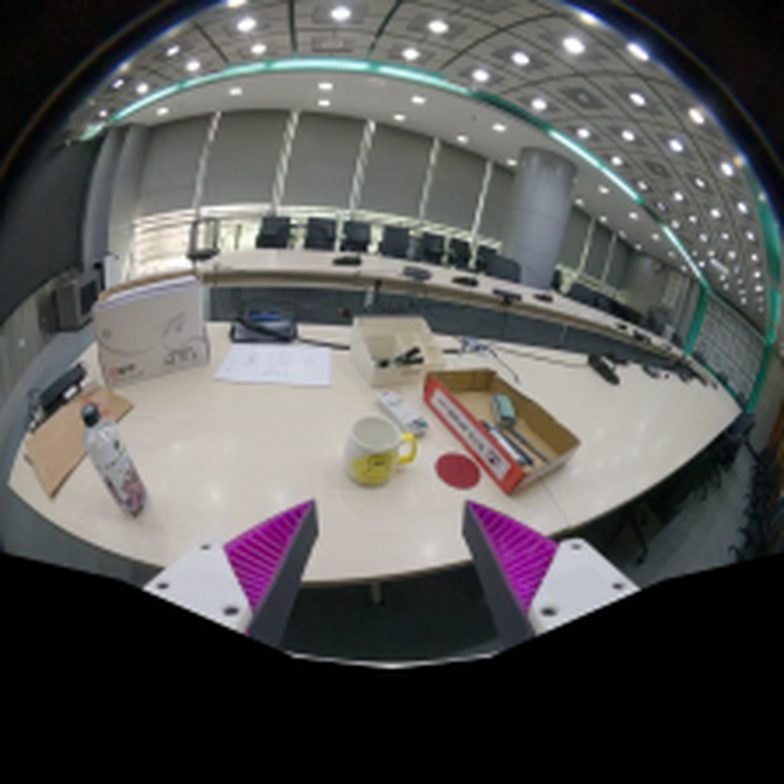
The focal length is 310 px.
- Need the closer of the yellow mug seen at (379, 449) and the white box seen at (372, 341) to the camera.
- I'd say the yellow mug.
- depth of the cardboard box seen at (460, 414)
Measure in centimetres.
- 63 centimetres from the camera.
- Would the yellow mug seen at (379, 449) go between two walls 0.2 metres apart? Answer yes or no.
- yes
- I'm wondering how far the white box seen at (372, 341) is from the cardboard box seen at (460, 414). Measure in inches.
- About 12 inches apart.
